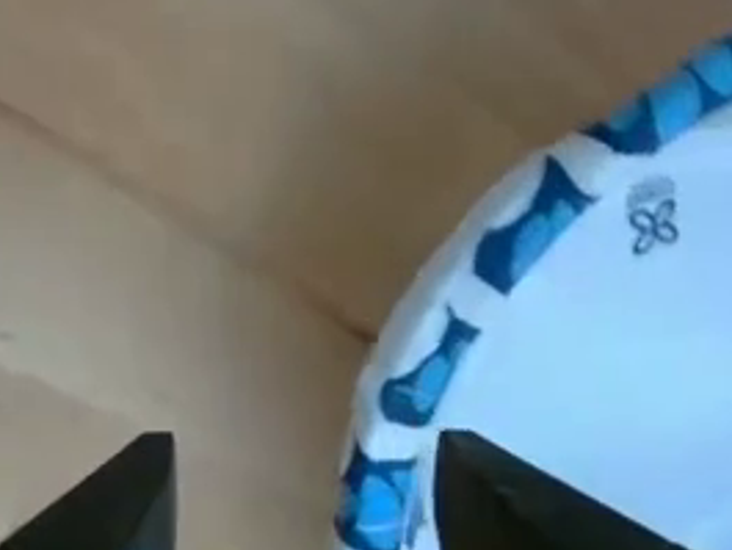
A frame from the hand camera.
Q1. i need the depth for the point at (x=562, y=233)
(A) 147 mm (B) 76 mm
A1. A

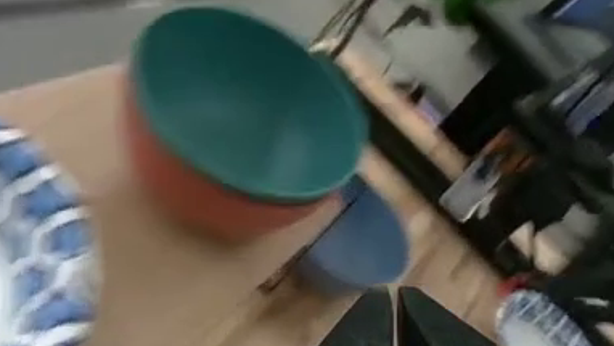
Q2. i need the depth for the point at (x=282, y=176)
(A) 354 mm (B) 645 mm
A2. A

